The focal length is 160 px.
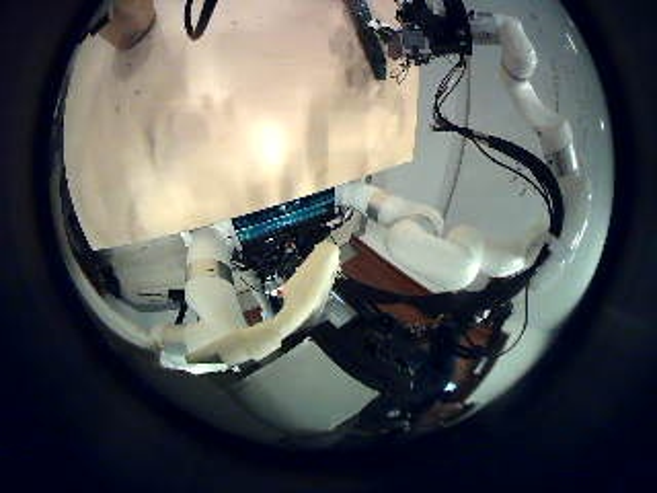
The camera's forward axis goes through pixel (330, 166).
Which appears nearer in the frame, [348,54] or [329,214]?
[348,54]

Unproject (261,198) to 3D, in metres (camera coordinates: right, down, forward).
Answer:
(-0.153, 0.070, 0.324)

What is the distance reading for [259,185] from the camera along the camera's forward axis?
31.4 centimetres

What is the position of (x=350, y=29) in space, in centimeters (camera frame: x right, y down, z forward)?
(5.2, -36.6, 32.7)

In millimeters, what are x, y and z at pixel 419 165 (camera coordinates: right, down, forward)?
(695, -11, 1111)

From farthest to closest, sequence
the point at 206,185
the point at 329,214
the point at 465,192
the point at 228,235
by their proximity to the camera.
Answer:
the point at 465,192 > the point at 329,214 > the point at 228,235 > the point at 206,185

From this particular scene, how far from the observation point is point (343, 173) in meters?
0.449

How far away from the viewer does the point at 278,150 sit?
319mm

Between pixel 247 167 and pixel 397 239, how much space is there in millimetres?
323

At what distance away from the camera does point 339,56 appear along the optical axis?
1.102 feet

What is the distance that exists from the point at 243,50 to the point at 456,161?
1217 millimetres

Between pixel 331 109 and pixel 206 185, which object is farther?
pixel 331 109

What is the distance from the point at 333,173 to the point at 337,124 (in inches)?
5.24

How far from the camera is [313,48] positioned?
29.3cm

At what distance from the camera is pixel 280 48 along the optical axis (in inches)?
10.04

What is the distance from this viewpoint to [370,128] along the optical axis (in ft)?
1.537

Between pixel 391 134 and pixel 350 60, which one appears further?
pixel 391 134

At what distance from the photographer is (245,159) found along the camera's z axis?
28.3 centimetres

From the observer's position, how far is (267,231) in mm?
408

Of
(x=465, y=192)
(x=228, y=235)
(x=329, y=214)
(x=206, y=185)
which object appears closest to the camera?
(x=206, y=185)

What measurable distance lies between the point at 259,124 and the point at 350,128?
236mm

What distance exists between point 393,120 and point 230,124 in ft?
1.653

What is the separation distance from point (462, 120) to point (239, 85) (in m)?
1.157
